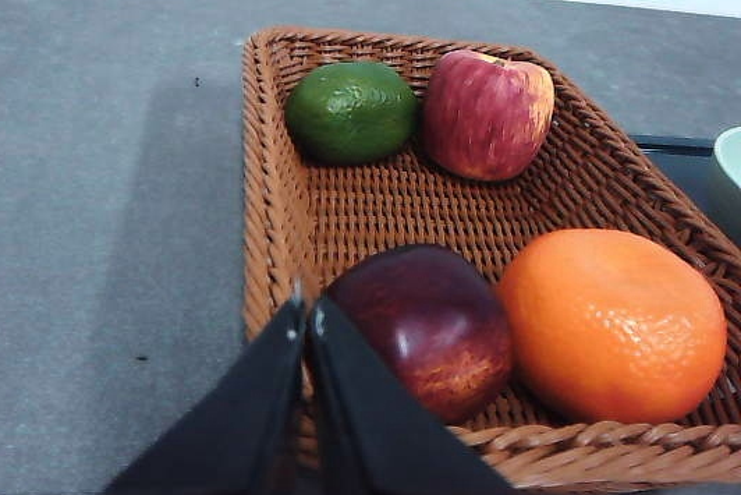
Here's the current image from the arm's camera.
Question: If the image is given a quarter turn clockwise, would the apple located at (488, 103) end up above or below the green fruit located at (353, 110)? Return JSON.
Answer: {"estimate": "below"}

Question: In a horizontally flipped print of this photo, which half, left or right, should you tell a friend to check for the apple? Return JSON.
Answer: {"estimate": "left"}

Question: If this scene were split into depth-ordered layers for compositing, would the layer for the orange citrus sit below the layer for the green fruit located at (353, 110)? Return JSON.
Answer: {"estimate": "no"}

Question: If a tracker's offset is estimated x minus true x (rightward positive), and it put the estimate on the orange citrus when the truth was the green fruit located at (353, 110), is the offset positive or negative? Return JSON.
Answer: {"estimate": "positive"}

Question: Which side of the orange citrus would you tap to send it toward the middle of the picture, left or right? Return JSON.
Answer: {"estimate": "right"}

